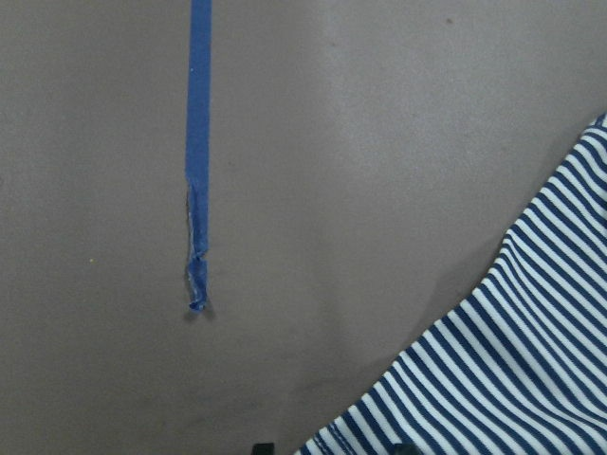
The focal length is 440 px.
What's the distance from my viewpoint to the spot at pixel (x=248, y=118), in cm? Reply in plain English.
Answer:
Looks like 19.8 centimetres.
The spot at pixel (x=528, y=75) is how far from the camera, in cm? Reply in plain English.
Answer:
The spot at pixel (x=528, y=75) sits about 21.3 centimetres away.
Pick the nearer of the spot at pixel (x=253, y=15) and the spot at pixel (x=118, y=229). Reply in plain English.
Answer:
Should be the spot at pixel (x=118, y=229).
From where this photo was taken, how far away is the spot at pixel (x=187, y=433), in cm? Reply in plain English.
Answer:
Approximately 16.1 centimetres.
